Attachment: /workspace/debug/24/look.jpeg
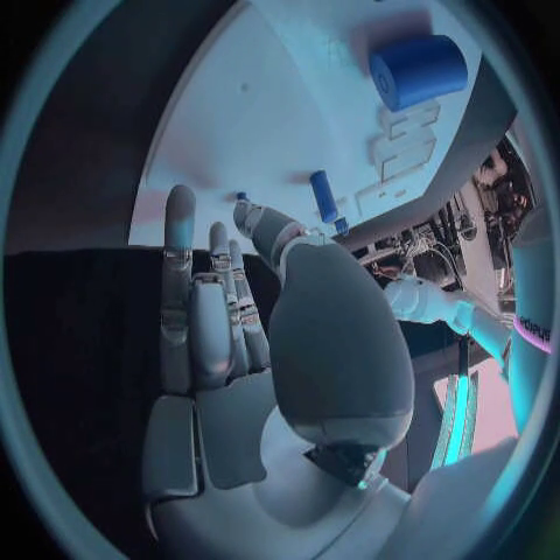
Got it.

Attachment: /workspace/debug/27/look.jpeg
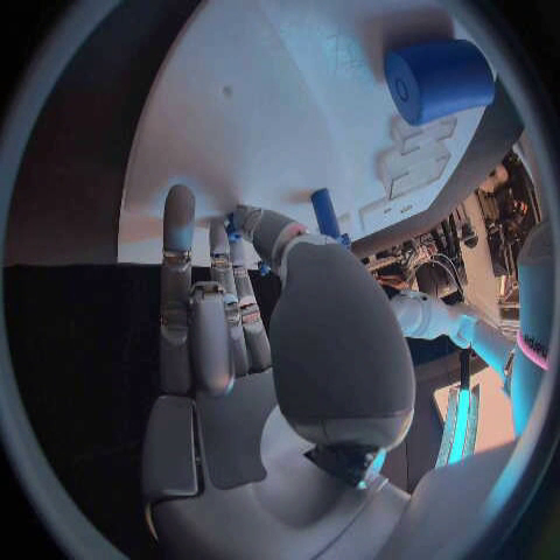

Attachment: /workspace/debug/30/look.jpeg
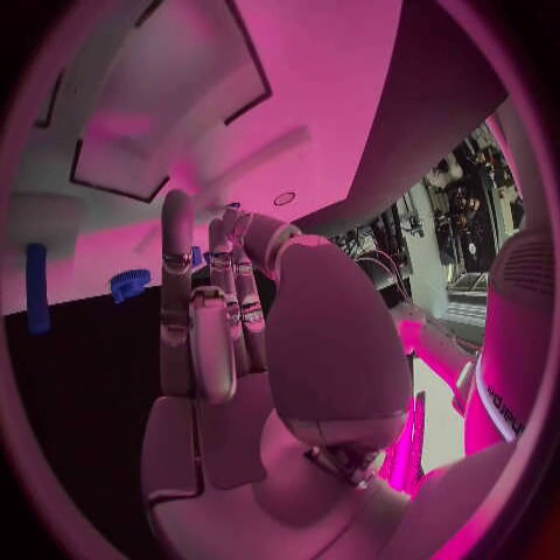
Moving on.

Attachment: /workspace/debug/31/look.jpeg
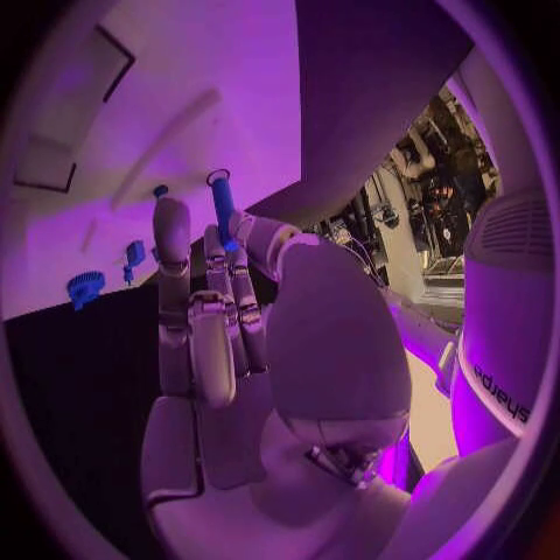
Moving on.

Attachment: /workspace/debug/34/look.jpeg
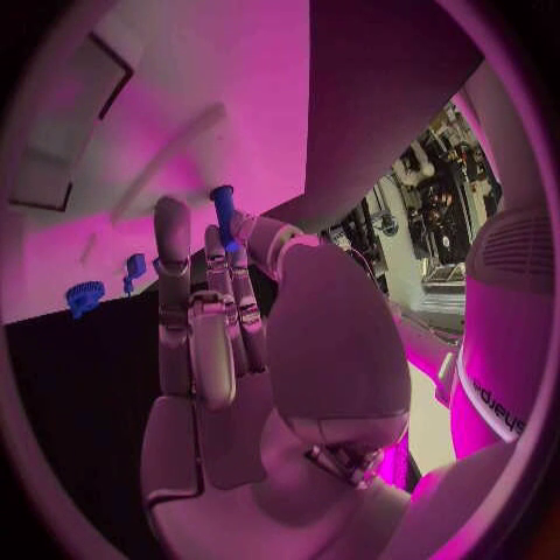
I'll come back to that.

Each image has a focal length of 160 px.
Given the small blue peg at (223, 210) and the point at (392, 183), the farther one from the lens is the point at (392, 183).
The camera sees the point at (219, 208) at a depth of 11.5 cm.
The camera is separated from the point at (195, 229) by 16.2 cm.
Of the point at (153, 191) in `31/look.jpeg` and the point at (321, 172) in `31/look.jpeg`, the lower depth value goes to the point at (153, 191) in `31/look.jpeg`.
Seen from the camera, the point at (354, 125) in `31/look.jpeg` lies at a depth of 13.0 cm.
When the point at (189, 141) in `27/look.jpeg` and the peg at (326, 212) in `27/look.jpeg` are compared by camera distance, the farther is the peg at (326, 212) in `27/look.jpeg`.
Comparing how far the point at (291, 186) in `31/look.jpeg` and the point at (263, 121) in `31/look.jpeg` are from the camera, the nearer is the point at (263, 121) in `31/look.jpeg`.
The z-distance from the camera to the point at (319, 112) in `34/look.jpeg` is 8.7 cm.
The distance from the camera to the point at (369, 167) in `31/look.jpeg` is 25.2 cm.
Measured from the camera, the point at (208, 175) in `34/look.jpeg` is 9.9 cm away.
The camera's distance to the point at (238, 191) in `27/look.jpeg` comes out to 10.3 cm.
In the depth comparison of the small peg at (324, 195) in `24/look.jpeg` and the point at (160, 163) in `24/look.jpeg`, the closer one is the point at (160, 163) in `24/look.jpeg`.
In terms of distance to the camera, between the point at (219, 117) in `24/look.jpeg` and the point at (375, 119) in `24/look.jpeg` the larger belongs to the point at (375, 119) in `24/look.jpeg`.
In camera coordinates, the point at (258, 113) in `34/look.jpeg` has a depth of 7.4 cm.
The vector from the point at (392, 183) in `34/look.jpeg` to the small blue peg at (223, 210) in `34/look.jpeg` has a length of 301.2 cm.
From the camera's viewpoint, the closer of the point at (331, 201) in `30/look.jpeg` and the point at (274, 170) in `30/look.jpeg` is the point at (274, 170) in `30/look.jpeg`.
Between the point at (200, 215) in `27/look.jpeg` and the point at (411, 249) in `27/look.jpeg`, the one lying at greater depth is the point at (411, 249) in `27/look.jpeg`.
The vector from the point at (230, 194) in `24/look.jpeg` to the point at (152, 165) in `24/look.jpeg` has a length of 7.0 cm.
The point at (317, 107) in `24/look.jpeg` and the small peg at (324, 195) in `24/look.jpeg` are 5.9 cm apart.
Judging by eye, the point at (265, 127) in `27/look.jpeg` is 6.6 cm from the camera.
